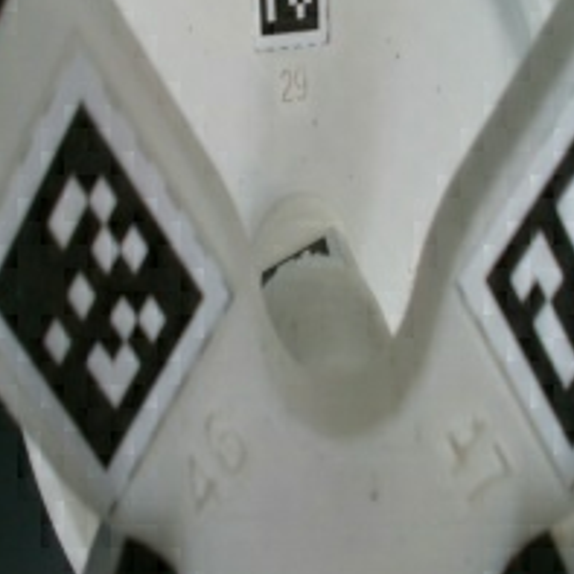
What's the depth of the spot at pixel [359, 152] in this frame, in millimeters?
165 millimeters.
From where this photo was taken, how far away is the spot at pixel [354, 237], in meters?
0.169 meters.
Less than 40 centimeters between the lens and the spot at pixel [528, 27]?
Yes.
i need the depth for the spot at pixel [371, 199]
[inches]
6.6 inches.
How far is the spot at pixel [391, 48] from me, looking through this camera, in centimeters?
15.9 centimeters.
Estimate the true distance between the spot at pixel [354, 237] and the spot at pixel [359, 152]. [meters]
0.017 meters.
